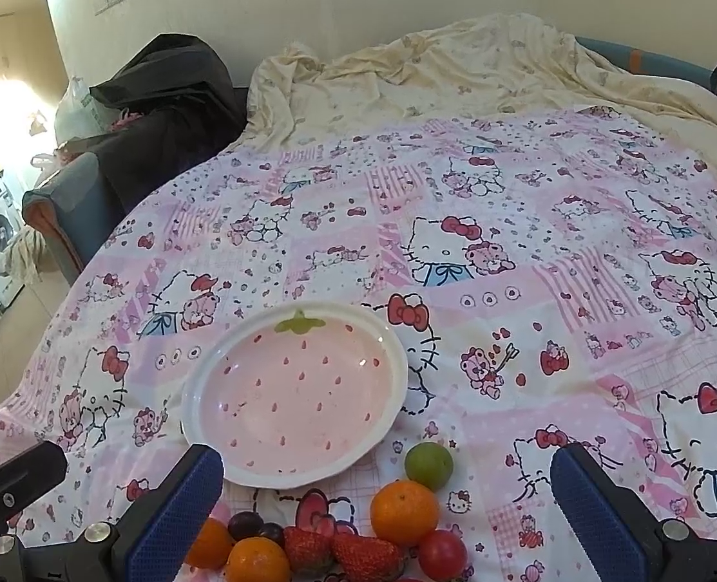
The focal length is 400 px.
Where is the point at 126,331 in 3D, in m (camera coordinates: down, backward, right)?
(0.041, -0.408, -0.273)

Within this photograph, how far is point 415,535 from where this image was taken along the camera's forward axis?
200 millimetres

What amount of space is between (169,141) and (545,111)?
38.65 inches

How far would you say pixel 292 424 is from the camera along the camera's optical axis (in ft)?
1.03

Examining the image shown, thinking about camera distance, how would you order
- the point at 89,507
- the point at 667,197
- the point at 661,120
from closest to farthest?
1. the point at 89,507
2. the point at 667,197
3. the point at 661,120

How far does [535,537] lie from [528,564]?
18 mm

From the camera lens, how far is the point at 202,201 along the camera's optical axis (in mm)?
654

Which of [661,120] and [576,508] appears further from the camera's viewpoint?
[661,120]

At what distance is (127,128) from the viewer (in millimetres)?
753

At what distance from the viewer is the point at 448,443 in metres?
0.26

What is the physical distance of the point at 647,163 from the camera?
0.55m

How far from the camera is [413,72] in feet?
4.07

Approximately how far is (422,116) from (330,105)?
1.324 feet

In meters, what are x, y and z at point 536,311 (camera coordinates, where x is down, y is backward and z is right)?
(0.016, -0.330, 0.159)

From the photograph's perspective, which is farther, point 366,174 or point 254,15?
point 254,15

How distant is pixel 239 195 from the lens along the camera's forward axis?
67.4 cm

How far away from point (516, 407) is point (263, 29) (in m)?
1.60

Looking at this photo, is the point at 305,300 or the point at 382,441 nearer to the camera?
the point at 382,441

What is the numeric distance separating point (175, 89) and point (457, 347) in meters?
1.17

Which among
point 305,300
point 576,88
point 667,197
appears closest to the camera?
point 305,300

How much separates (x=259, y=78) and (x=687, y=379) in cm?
147.9

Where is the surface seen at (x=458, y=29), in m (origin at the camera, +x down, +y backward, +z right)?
(-1.013, -1.243, 0.355)

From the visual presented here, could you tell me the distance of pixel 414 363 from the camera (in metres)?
0.33
